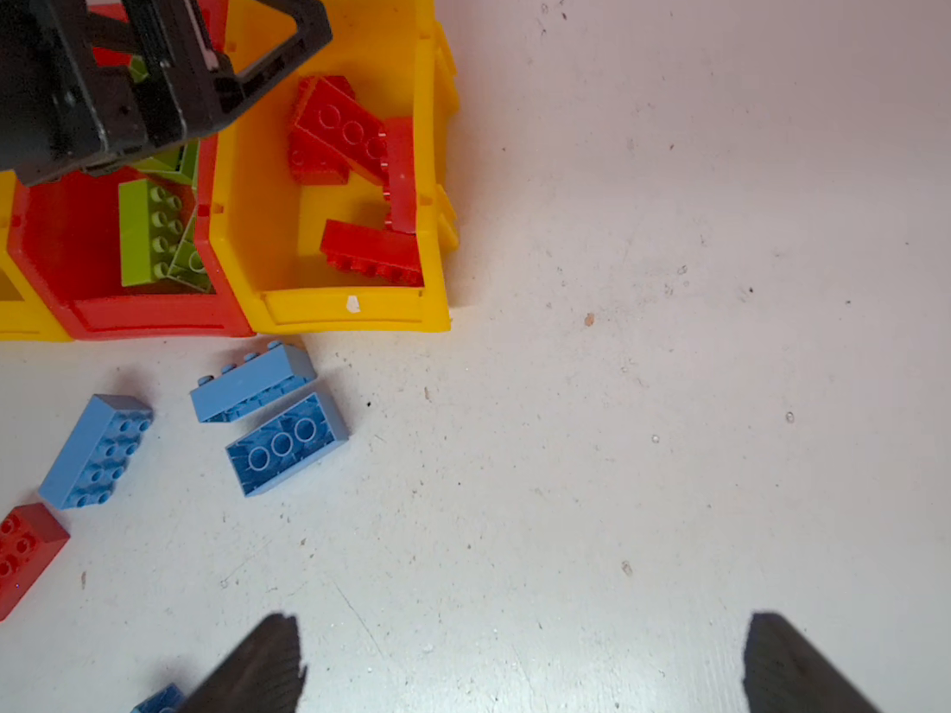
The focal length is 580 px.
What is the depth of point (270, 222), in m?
0.350
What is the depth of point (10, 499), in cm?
38.5
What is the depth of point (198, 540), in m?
0.366
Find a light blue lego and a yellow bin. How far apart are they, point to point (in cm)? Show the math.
Light blue lego: at (302, 430), depth ≈ 34.9 cm
Yellow bin: at (389, 52), depth ≈ 36.6 cm
Gap in the image plane ≈ 22.5 cm
Depth gap = 36.6 - 34.9 = 1.7 cm
Total distance = sqrt(gap in the image plane^2 + depth gap^2) = sqrt(22.5^2 + 1.7^2) = 22.6 cm
